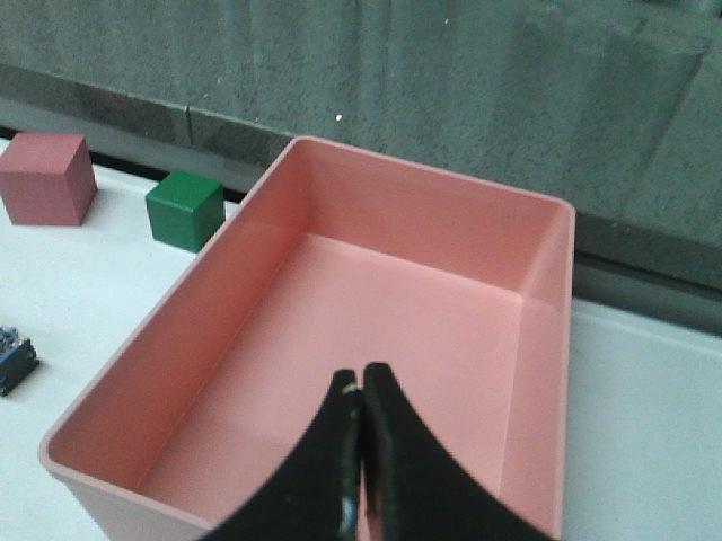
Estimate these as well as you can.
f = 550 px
Tell me how far into the scene the spot at pixel (505, 77) sits, measured from the camera. [meters] Roughly is fine. -> 0.64 m
the depth at the spot at pixel (600, 200)? [meters] Roughly is fine. -> 0.47 m
Find out if the spot at pixel (227, 286) is farther than 0.22 m from the camera
Yes or no? -> Yes
need distance the spot at pixel (600, 200) to the spot at pixel (234, 329)
[meters] Roughly is fine. -> 0.32 m
